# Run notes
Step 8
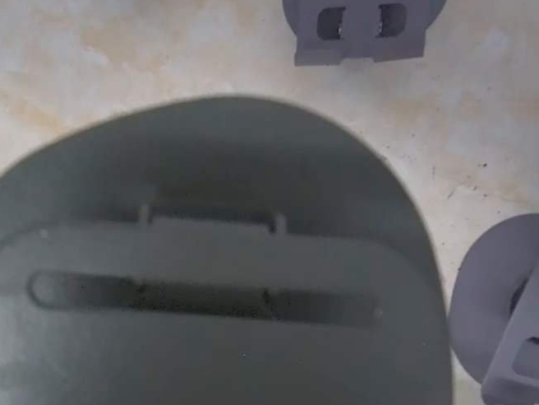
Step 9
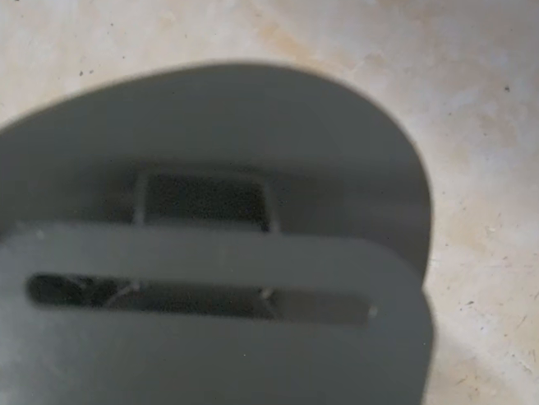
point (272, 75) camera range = 8 cm
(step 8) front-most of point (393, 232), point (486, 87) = point (393, 232)
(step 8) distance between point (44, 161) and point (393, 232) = 5 cm
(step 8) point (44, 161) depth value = 8 cm
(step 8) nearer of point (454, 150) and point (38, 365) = point (38, 365)
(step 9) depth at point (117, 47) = 38 cm
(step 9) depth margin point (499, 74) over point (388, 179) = 25 cm
